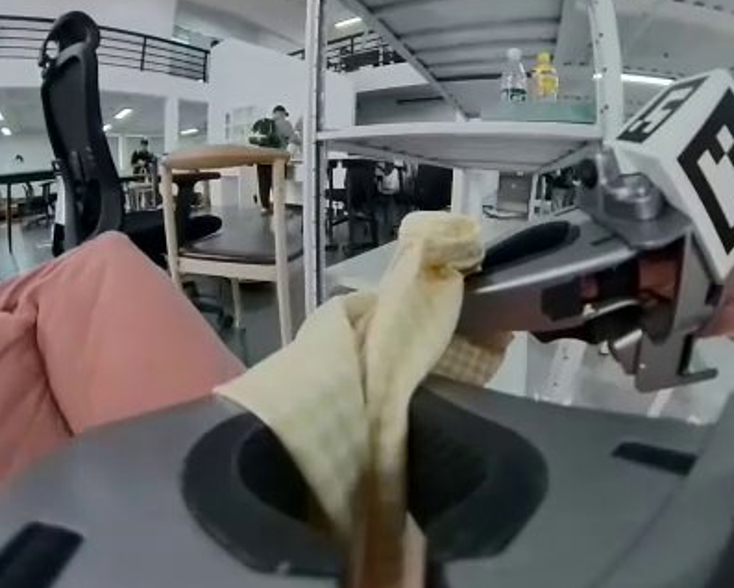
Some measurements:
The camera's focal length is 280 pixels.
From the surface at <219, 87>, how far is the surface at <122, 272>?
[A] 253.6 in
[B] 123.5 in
A
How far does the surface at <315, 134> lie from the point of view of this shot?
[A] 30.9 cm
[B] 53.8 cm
B
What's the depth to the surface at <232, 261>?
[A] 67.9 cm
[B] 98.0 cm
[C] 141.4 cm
A
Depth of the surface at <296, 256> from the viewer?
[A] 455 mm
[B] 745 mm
B
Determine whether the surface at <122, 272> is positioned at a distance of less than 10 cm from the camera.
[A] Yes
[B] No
B
